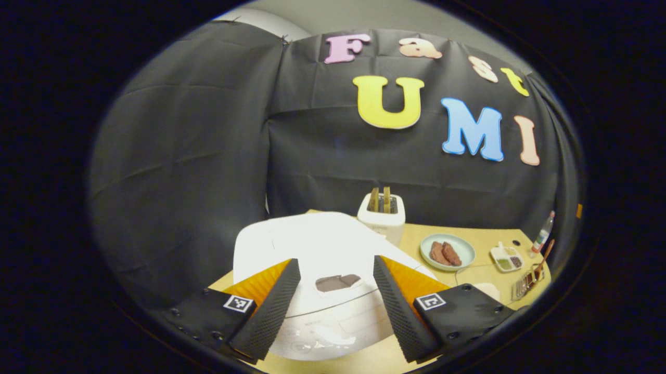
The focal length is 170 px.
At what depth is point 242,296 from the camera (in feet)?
0.24

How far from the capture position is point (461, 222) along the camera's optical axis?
610 millimetres

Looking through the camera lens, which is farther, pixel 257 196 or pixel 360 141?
pixel 257 196

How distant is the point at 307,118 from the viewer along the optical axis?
0.70 meters

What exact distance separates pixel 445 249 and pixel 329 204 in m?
0.55

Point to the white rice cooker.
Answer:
(317,249)

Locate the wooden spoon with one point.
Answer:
[546, 254]

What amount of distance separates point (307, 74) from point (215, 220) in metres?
0.91

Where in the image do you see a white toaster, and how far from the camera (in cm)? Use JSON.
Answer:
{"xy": [382, 220], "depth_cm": 39.4}

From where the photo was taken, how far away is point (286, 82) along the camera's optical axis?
26.62 inches

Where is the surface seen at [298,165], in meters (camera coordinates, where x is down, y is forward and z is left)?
(-0.123, 0.770, 0.163)

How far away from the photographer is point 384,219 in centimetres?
39.6

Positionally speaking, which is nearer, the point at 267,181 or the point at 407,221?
the point at 407,221

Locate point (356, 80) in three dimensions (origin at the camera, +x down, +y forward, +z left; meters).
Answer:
(-0.534, 0.575, -0.100)

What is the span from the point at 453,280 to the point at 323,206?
651 mm

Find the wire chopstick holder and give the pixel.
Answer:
(525,281)

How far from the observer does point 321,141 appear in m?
0.70

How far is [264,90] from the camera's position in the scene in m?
0.73

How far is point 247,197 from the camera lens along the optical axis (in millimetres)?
804

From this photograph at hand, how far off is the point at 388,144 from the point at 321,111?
33.6 cm

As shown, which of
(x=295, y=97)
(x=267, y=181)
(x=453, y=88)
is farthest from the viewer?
(x=267, y=181)
